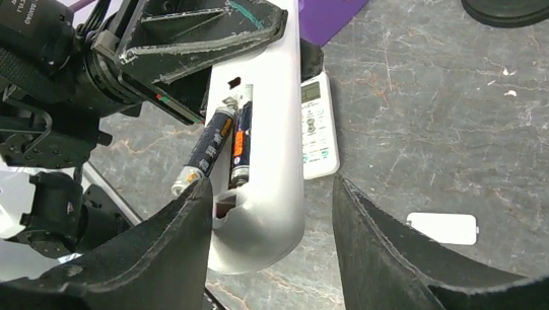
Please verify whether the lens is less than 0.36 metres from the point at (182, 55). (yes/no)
Yes
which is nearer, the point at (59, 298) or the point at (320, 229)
The point at (59, 298)
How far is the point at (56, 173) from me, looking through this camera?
Roughly 0.519 metres
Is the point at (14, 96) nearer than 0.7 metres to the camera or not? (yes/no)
Yes
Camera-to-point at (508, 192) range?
Roughly 0.397 metres
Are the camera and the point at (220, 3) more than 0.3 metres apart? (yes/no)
No
